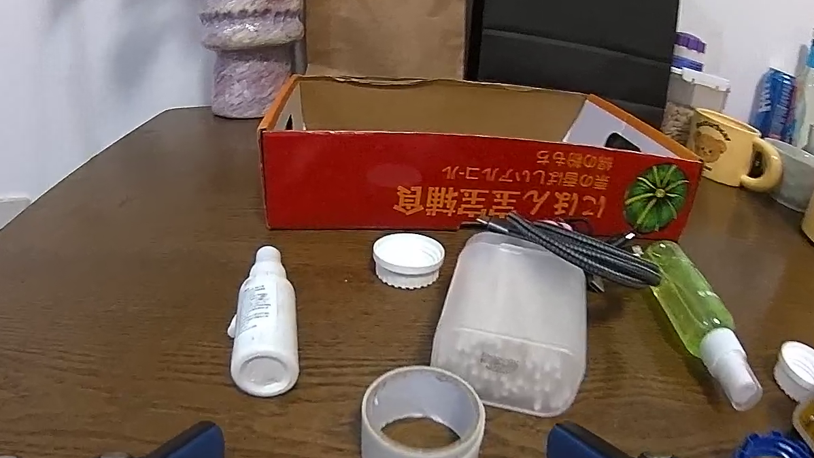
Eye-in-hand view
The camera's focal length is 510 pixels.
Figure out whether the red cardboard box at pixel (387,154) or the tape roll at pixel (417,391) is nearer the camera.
the tape roll
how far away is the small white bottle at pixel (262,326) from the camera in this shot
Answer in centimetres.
21 cm
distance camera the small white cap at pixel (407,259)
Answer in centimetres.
28 cm
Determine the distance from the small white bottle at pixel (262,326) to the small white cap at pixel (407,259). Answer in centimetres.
10 cm
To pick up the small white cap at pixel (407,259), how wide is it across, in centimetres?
4 cm
